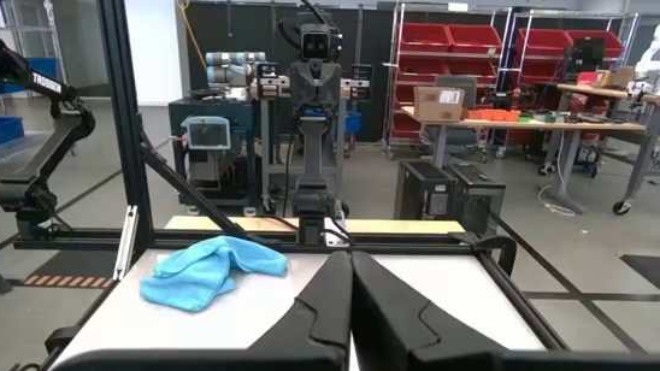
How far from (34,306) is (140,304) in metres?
1.758

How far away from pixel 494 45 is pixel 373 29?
1350 mm

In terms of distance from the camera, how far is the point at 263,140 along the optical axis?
261.5cm

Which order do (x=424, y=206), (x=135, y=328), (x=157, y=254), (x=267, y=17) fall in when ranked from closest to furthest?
(x=135, y=328)
(x=157, y=254)
(x=424, y=206)
(x=267, y=17)

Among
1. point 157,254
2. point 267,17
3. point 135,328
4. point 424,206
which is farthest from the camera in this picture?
point 267,17

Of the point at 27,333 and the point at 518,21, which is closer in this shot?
the point at 27,333

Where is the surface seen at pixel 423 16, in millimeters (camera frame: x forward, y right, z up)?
(4509, 1047, 1907)

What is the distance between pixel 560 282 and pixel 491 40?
3.105m

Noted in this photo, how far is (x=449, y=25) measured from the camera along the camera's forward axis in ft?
14.621

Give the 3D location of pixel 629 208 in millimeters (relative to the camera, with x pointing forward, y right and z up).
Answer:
(3465, 2592, -206)

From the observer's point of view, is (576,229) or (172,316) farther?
(576,229)

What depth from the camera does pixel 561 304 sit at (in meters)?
2.121

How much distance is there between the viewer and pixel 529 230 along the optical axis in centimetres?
301.9

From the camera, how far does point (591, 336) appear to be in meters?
1.881

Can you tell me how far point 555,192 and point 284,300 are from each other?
3.859 metres

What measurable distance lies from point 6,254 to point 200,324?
255.1 centimetres

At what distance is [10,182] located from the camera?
757mm

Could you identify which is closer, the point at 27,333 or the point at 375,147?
the point at 27,333

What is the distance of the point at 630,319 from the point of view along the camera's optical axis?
6.609 feet

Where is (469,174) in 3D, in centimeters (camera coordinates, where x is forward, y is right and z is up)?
(288.5, 100.7, 8.1)

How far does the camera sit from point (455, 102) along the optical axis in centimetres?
329.3

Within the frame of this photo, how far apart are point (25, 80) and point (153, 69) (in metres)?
4.139

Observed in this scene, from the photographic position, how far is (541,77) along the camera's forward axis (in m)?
4.429
